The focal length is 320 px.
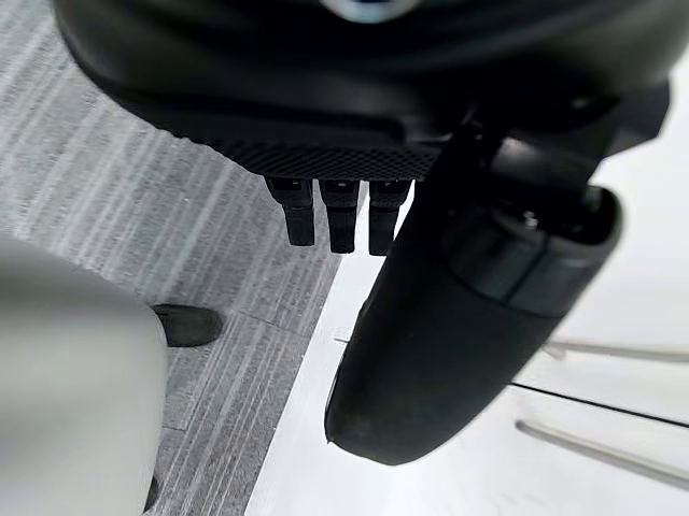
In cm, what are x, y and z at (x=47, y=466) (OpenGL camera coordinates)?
(-14.8, -9.1, -14.7)

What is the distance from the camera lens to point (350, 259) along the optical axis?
676mm

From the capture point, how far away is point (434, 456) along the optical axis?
305 mm

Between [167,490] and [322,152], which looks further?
[167,490]

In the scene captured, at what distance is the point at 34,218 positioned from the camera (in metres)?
0.498

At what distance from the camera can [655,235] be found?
22.8 centimetres

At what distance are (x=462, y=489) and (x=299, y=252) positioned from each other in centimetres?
51.5

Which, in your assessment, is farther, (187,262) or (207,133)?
(187,262)

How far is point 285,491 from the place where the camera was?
0.509 m

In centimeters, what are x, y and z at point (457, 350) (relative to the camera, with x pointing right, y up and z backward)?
(1.7, -1.4, -5.6)

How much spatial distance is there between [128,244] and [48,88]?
27.8 centimetres

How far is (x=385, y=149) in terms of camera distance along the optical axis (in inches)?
2.68

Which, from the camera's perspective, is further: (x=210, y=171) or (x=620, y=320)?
(x=210, y=171)

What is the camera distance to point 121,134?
0.554m

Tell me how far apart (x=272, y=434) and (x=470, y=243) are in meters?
0.692

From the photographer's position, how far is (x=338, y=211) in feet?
0.494

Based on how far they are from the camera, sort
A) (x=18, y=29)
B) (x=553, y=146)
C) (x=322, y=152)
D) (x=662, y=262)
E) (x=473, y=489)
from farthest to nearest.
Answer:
(x=18, y=29) > (x=473, y=489) > (x=662, y=262) > (x=322, y=152) > (x=553, y=146)

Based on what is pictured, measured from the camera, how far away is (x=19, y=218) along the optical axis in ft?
1.604

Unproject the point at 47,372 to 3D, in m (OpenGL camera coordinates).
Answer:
(-0.156, -0.050, -0.157)

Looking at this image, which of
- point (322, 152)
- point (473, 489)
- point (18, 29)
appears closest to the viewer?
point (322, 152)

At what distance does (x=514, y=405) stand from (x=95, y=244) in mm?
647

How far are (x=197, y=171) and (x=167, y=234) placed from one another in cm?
13.3

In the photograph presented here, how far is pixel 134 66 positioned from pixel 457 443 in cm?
33.0
